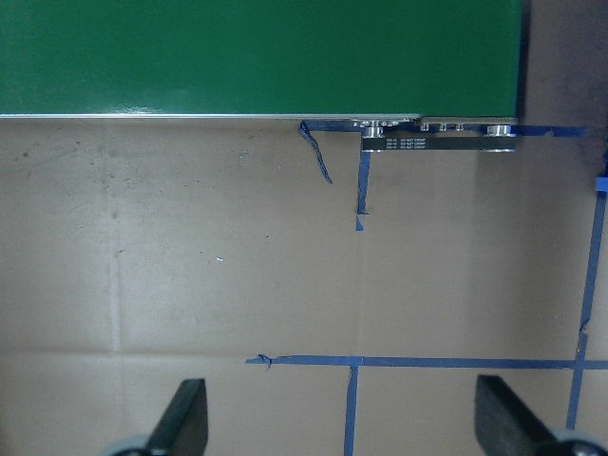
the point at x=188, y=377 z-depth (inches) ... 18.3
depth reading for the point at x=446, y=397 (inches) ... 18.5
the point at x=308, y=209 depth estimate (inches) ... 17.2
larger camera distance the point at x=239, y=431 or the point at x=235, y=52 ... point at x=239, y=431
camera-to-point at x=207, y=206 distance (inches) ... 17.2
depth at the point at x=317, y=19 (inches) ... 13.6
